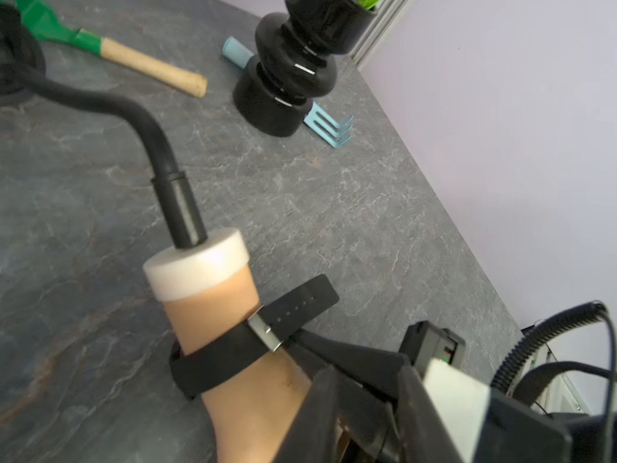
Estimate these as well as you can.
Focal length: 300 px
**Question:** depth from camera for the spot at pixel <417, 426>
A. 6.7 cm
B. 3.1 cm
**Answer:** A

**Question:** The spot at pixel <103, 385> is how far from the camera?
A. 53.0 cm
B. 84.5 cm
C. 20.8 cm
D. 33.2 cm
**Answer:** C

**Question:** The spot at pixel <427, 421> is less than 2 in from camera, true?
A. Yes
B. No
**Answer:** B

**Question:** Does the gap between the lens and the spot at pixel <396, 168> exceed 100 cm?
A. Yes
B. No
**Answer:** B

